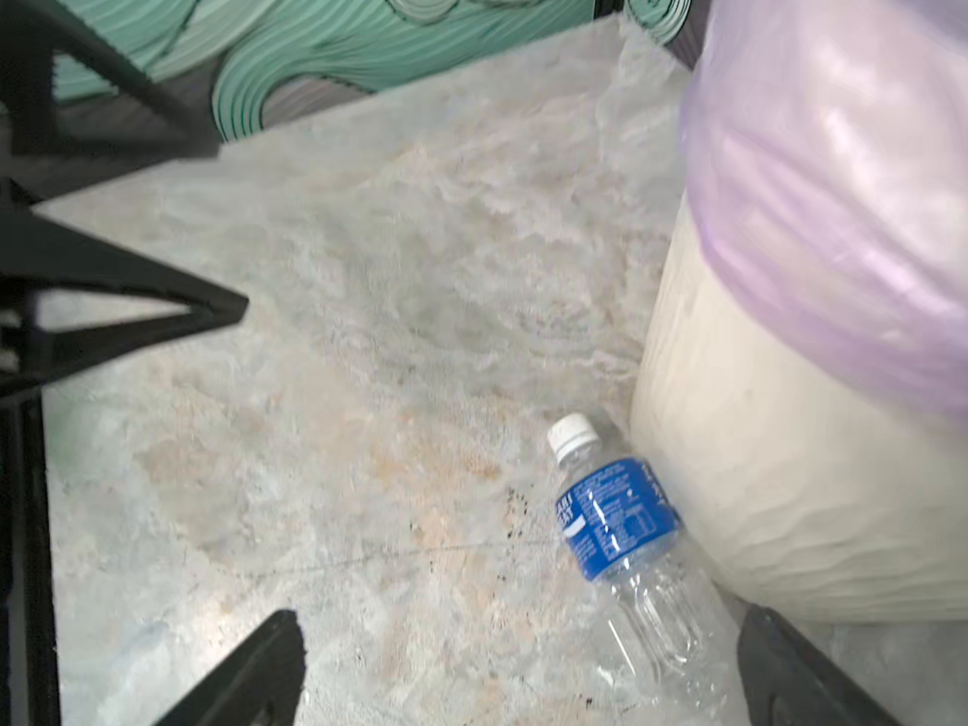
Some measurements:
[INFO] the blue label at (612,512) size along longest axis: 2.4 inches.
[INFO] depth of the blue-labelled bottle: 12.3 inches.
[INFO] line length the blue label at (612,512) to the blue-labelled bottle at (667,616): 3.4 inches.
